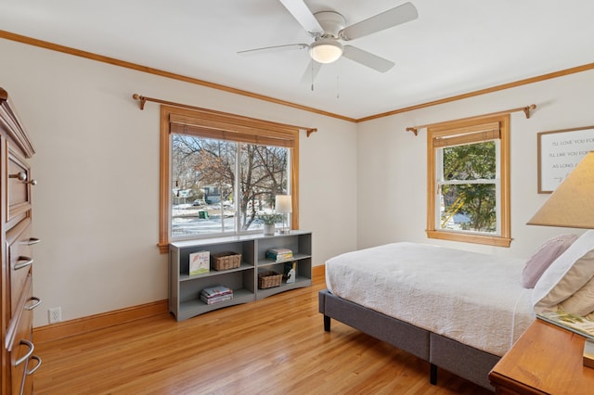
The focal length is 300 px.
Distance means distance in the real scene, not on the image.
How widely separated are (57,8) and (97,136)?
1.04 metres

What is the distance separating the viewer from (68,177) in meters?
2.61

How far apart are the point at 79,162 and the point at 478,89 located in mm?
4304

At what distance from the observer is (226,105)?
11.7ft

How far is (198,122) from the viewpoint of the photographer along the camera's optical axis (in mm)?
3336

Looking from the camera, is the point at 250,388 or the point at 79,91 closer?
the point at 250,388

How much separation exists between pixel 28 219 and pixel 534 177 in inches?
171

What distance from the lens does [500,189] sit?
3.50m

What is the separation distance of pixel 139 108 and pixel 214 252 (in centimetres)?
172

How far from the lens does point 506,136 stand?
3408 mm

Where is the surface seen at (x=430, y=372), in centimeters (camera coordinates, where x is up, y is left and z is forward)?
(-121, -92, 206)

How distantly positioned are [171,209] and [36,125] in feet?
4.33

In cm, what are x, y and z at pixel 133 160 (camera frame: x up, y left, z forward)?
(36, 162, 295)

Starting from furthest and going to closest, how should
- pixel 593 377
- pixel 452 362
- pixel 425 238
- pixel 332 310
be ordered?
pixel 425 238
pixel 332 310
pixel 452 362
pixel 593 377

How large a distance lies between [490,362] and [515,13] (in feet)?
7.42

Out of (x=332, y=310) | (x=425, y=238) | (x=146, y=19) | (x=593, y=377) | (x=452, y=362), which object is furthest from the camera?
(x=425, y=238)

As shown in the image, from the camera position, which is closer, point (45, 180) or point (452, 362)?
point (452, 362)

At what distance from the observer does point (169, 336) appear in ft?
8.71

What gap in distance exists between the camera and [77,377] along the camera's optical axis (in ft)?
6.74

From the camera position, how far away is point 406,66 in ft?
9.61

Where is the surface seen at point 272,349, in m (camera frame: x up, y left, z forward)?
(-1.24, 0.20, 2.43)

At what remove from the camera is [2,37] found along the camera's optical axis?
2336mm

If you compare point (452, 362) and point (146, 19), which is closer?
point (452, 362)
